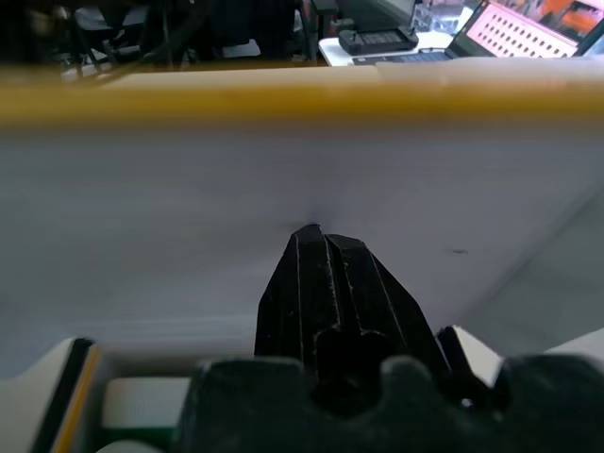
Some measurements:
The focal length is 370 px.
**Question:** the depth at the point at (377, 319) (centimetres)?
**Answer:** 6.7 centimetres.

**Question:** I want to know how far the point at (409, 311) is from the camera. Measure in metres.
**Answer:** 0.069 metres.

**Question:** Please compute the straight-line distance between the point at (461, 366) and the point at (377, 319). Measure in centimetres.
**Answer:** 1.7 centimetres.

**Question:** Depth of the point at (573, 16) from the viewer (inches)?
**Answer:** 23.0 inches.

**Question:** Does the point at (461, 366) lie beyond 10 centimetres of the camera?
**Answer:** No.

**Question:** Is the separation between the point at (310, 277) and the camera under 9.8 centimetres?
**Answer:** Yes.

